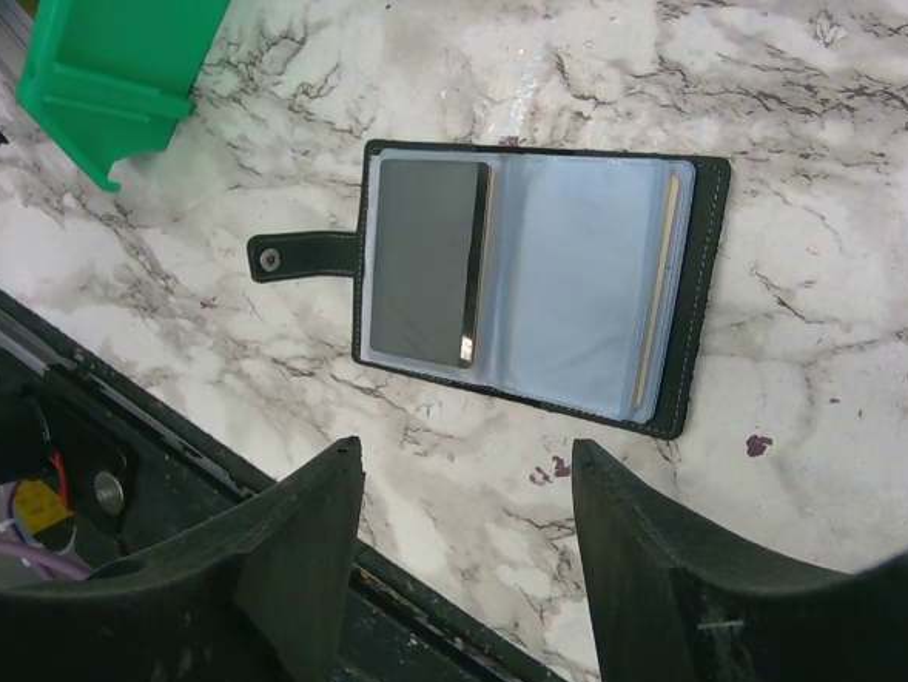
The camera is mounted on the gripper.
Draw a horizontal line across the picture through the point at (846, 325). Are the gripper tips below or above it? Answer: below
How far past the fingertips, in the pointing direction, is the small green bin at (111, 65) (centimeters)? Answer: 20.4
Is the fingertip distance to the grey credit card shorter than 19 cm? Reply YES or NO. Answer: YES
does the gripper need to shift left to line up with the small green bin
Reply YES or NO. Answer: YES
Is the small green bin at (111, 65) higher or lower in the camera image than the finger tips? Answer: higher
